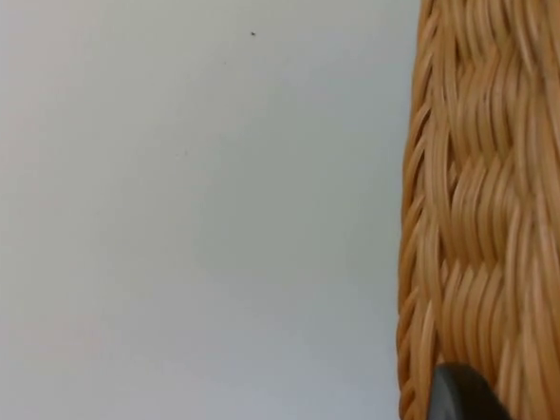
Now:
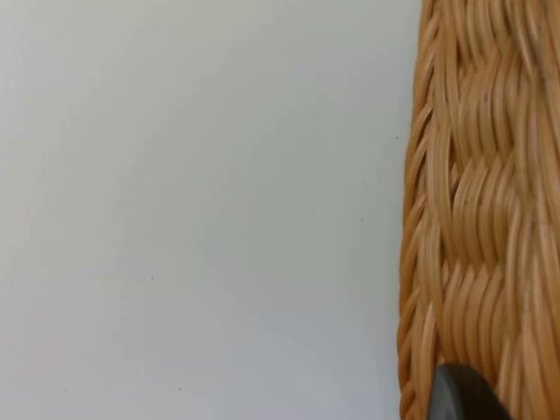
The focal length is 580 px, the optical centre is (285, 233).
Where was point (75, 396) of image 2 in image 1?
out of view
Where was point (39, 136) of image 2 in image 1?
out of view
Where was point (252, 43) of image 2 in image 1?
out of view
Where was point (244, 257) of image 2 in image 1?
[31, 204]
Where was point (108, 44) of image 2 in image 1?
out of view
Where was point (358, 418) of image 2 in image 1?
[176, 381]
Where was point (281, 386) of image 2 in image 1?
[80, 348]
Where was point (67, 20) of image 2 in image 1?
out of view
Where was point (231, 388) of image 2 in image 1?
[16, 351]
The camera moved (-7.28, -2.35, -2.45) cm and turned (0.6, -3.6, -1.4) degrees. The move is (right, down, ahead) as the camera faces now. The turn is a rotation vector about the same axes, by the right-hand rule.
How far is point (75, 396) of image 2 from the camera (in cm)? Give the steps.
In image 1: out of view, so can't triangulate
Depth by eye ~ 25.2 cm
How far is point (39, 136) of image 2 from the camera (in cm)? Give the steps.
In image 1: out of view, so can't triangulate
Depth by eye ~ 25.2 cm
